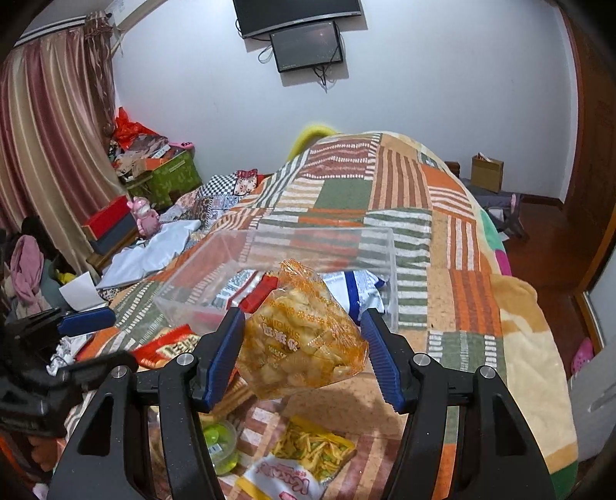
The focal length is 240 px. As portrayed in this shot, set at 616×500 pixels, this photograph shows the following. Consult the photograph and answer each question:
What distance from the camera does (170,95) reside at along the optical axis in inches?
53.08

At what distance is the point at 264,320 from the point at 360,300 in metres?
0.14

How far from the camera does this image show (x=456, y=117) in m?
1.09

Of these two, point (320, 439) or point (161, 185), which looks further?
point (161, 185)

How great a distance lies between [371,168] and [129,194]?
1.77 meters

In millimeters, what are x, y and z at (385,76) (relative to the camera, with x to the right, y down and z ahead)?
(506, -1072, 1064)

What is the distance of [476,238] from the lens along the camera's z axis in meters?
0.35

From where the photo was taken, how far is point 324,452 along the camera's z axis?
5.18 inches

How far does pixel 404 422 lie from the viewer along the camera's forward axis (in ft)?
0.49

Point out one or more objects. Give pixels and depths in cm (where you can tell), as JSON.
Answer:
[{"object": "bed", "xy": [443, 239], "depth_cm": 36.1}, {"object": "clear plastic bin", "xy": [377, 246]}]

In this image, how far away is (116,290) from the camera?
26.18 inches

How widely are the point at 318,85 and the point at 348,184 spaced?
3.730ft

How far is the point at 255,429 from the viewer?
0.559ft

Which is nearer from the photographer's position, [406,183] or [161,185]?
[406,183]

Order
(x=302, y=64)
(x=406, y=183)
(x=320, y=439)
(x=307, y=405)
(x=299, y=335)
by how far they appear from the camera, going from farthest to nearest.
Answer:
(x=302, y=64) > (x=406, y=183) > (x=307, y=405) > (x=320, y=439) > (x=299, y=335)

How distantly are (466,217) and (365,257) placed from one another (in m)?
0.25

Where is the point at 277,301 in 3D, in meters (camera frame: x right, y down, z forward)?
(-0.011, 0.022, 0.111)

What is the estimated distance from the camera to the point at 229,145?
159.7 cm
